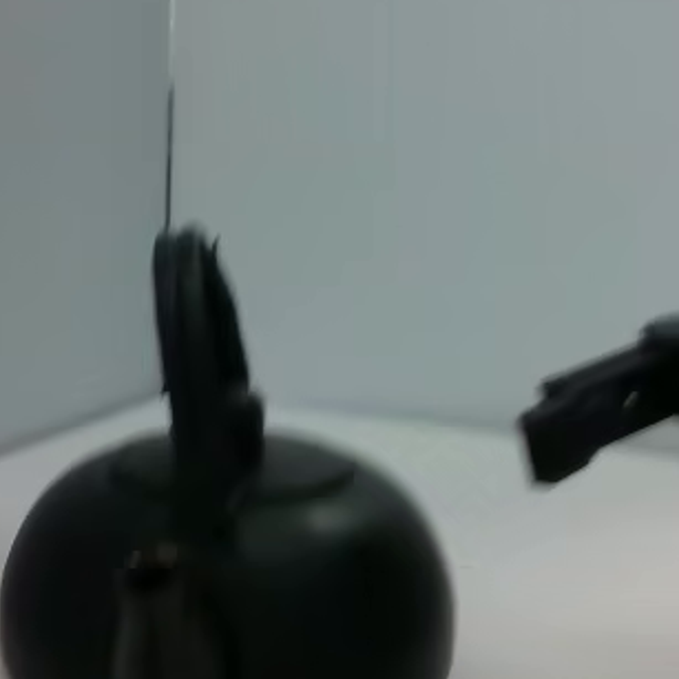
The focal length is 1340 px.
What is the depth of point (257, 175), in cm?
86.7
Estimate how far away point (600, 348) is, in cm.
79.0
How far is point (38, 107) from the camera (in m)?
0.753
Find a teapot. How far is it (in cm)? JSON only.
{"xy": [224, 615], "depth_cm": 34.5}
